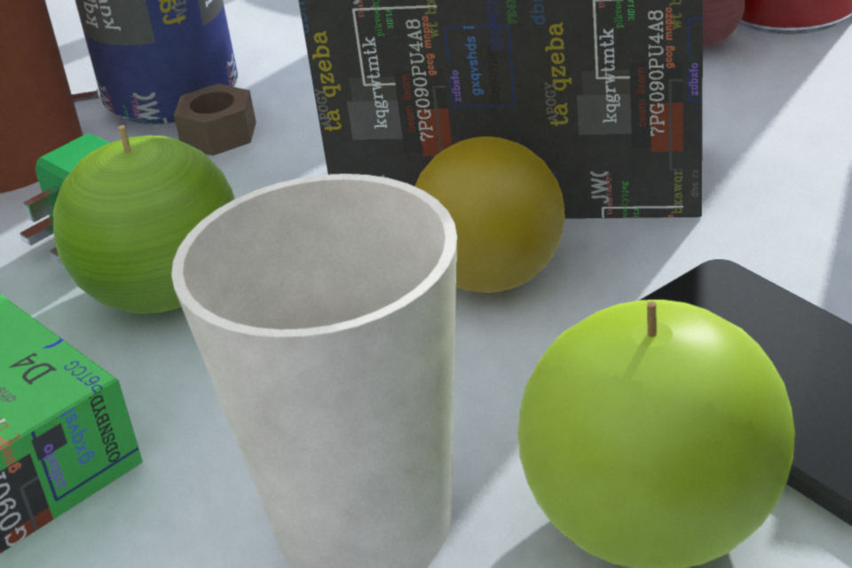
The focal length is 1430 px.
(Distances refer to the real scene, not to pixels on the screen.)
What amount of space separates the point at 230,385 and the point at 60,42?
43.6cm

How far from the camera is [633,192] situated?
55.4 centimetres

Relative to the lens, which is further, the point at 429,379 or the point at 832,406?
the point at 832,406

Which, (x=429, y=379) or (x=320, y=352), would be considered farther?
(x=429, y=379)

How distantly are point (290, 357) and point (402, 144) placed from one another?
215 millimetres

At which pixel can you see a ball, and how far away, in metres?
(497, 210), 0.494 metres

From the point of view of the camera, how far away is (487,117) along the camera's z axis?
54.4 centimetres

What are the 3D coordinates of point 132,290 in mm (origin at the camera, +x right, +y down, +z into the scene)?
(-105, 2, 513)

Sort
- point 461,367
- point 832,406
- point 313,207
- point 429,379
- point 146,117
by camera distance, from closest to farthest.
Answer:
point 429,379
point 313,207
point 832,406
point 461,367
point 146,117

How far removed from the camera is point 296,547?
413 millimetres

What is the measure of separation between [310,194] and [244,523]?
0.355 feet

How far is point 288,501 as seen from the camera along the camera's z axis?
15.64 inches

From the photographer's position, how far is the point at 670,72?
522 mm

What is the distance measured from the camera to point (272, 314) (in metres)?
0.423

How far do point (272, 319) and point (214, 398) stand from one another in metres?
0.085

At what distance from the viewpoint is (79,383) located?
452mm

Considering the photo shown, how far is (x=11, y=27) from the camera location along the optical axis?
0.600 metres

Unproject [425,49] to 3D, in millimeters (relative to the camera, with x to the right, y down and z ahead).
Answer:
(0, -87, 530)
